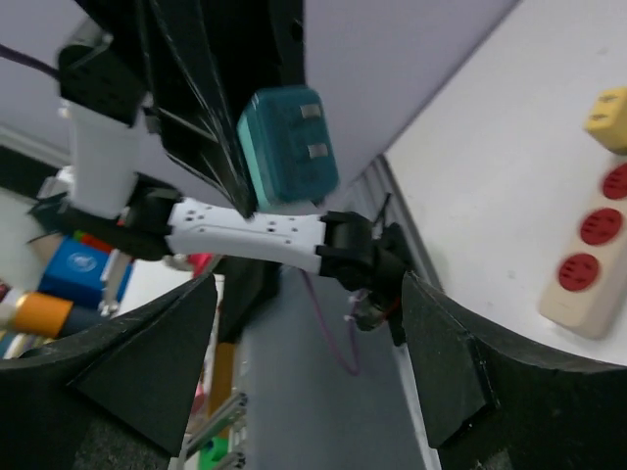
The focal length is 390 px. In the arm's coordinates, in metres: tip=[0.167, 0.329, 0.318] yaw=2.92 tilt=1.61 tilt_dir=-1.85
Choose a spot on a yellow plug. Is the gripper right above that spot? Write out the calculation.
Yellow plug: pixel (605, 124)
Going straight down, the gripper lands: right of the picture
Error right in the picture ≈ 0.104 m (measured parallel to the ground, though from here the point appears left of the landing spot)
Error up in the picture ≈ 0.203 m
Picture right, in the arm's axes = (cos(yaw), sin(yaw)) = (cos(2.92), sin(2.92)) = (-0.976, 0.220)
Picture up, in the arm's axes = (-sin(yaw), cos(yaw)) = (-0.220, -0.976)
Move = error right * picture right + error up * picture up = 0.104 * (-0.976, 0.220) + 0.203 * (-0.220, -0.976) = (-0.146, -0.175) m
Target = tip + move = (0.167, 0.329) + (-0.146, -0.175) = (0.021, 0.154) m
Distance to move = sqrt((-0.146)^2 + (-0.175)^2) = 0.228 m
Lined up (within 0.02 m)? 0.228 >= 0.02, so no
